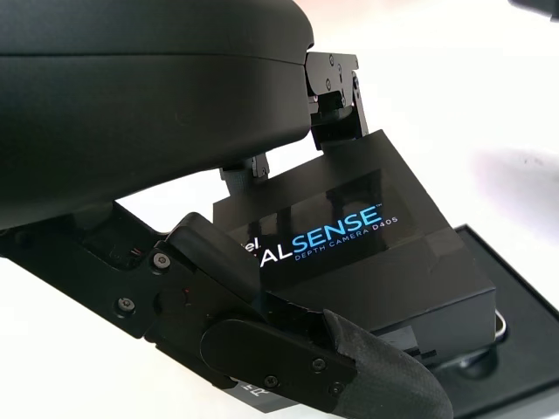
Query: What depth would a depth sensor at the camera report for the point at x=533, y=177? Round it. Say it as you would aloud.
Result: Eleven inches
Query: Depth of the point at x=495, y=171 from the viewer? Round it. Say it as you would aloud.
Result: Eleven inches
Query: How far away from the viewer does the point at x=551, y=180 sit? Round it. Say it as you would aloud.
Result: Ten inches
